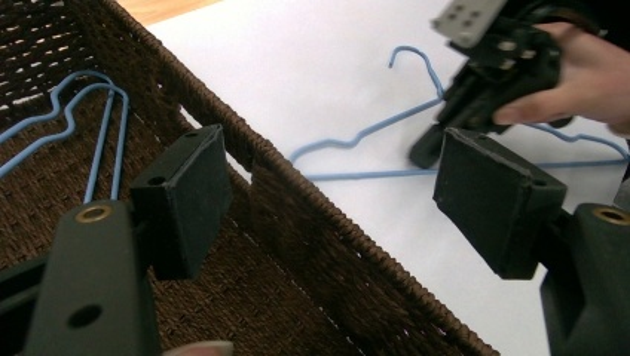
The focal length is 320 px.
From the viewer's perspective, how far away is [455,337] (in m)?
0.118

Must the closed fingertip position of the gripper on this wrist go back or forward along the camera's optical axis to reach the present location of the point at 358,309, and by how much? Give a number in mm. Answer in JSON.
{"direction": "forward", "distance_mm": 59}

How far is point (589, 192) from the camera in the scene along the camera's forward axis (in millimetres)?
336

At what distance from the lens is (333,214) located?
136 millimetres

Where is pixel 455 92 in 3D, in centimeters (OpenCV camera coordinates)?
(12.6, -7.7, 29.0)

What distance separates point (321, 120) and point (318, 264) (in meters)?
0.187

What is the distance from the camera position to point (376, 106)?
1.165 ft

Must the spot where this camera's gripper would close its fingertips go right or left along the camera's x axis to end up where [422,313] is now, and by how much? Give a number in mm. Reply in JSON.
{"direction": "right", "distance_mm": 37}

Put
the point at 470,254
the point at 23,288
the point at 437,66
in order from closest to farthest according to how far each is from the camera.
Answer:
the point at 23,288
the point at 470,254
the point at 437,66

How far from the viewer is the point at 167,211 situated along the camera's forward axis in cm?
7.6

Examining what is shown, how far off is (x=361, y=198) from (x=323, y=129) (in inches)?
3.24

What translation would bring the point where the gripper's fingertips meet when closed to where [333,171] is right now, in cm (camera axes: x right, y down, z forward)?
(1.2, -0.2, 18.8)

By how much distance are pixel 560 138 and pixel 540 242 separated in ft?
1.255

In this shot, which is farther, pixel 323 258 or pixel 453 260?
pixel 453 260

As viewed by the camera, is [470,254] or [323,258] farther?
[470,254]

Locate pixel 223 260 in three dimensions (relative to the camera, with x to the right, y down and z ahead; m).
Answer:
(-0.066, 0.059, 0.233)

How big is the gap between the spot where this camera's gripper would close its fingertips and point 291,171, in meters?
0.041

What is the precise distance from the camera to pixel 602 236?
6.5cm

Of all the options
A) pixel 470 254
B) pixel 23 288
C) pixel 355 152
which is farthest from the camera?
pixel 355 152

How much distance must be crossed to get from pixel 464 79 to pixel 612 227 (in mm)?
249

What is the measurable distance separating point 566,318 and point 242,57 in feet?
1.200

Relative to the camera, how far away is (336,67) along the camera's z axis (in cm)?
38.0

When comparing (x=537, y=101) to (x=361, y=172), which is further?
(x=361, y=172)

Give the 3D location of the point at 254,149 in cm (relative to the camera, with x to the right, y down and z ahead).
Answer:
(-2.9, -1.4, 15.4)

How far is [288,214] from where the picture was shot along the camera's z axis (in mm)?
166

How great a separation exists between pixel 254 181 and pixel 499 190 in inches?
4.80

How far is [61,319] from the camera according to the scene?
50 millimetres
